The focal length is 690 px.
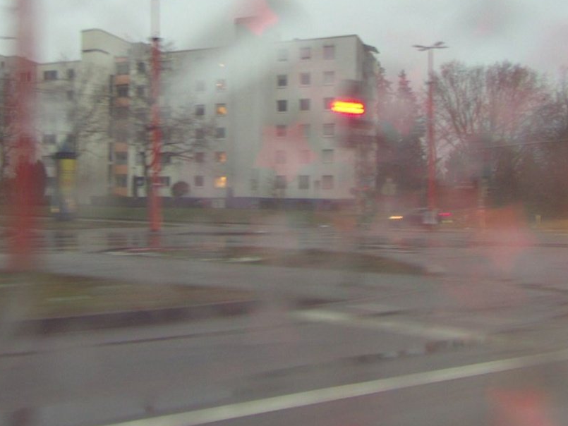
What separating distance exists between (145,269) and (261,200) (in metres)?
62.1

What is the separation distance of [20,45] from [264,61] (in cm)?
6911

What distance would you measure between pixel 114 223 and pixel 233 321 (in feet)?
107

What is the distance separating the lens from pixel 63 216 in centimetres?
4266

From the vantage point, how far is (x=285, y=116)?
80.2 meters

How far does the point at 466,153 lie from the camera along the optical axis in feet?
170

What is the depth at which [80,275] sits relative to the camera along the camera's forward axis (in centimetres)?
1182

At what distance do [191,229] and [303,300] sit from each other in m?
25.4

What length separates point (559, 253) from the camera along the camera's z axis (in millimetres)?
6442

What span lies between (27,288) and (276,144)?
236ft

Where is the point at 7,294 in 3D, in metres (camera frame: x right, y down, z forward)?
(-3.64, 1.05, 8.71)

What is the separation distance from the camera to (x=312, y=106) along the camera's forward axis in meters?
79.4

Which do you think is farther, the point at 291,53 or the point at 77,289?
the point at 291,53

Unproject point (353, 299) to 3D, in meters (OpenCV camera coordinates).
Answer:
(0.96, 1.22, 10.64)

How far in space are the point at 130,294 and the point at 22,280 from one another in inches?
100

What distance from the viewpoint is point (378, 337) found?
8002 millimetres

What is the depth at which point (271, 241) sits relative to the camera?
786 inches

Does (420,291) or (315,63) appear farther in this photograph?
(315,63)

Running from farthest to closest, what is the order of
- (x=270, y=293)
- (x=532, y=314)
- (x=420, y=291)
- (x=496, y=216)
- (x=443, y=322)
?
(x=496, y=216), (x=420, y=291), (x=270, y=293), (x=443, y=322), (x=532, y=314)

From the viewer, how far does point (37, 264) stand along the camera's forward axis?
12.9 meters

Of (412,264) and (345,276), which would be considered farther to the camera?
(412,264)

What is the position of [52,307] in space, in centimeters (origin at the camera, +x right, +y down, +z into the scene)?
(-260, 103, 755)

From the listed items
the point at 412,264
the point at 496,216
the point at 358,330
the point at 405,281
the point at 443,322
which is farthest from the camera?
the point at 496,216
